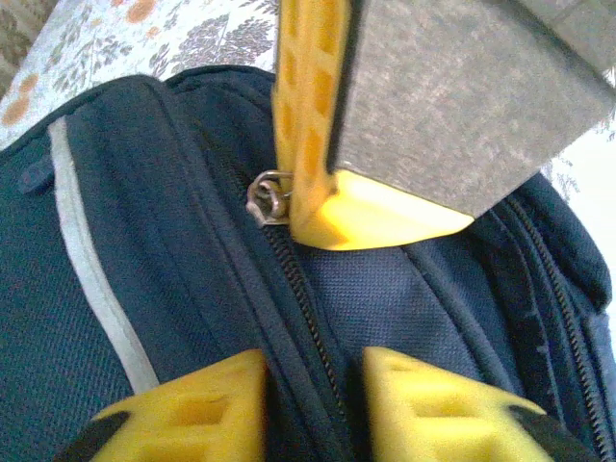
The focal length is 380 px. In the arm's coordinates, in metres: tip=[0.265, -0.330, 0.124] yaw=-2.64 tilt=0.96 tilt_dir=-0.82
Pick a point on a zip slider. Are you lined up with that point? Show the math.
Zip slider: at (268, 201)
Spot straight below the gripper: (318, 368)
Error right in the picture ≈ -0.004 m
Error up in the picture ≈ 0.036 m
Picture right, in the arm's axes = (cos(yaw), sin(yaw)) = (cos(-2.64), sin(-2.64)) = (-0.877, -0.481)
Picture up, in the arm's axes = (-sin(yaw), cos(yaw)) = (0.481, -0.877)
Move = error right × picture right + error up × picture up = -0.004 × (-0.877, -0.481) + 0.036 × (0.481, -0.877) = (0.021, -0.030) m
New position = tip + move = (0.265, -0.330) + (0.021, -0.030) = (0.286, -0.360) m
Length of the move = √(0.021² + (-0.030)²) = 0.037 m
Lined up (within 0.02 m)? 0.037 ≥ 0.02, so no
